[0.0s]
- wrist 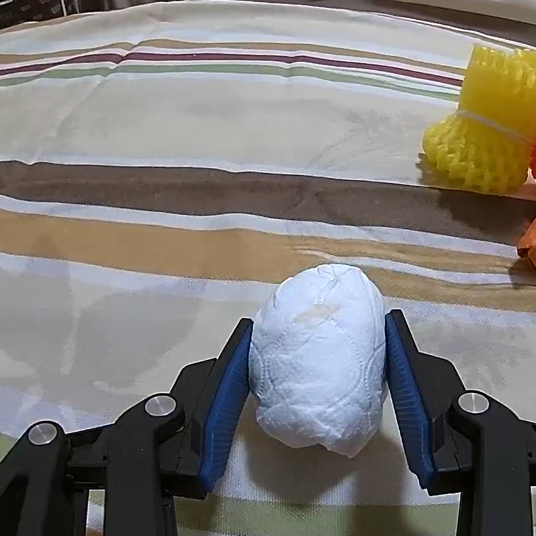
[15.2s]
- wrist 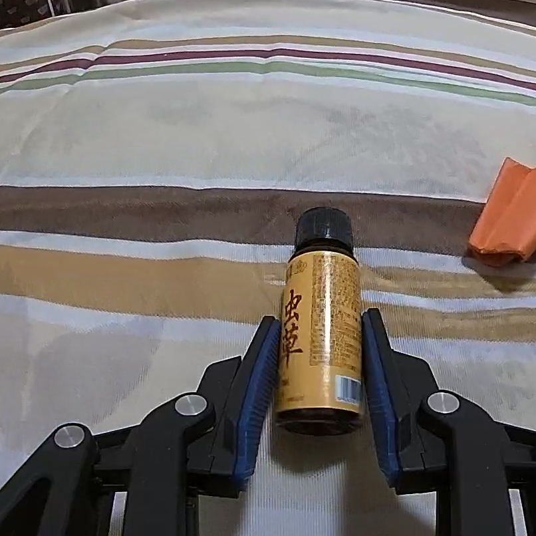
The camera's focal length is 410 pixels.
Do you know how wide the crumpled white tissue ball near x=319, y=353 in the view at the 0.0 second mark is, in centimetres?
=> Roughly 3.5 cm.
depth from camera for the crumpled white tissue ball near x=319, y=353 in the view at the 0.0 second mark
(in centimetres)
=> The depth is 9.6 cm.
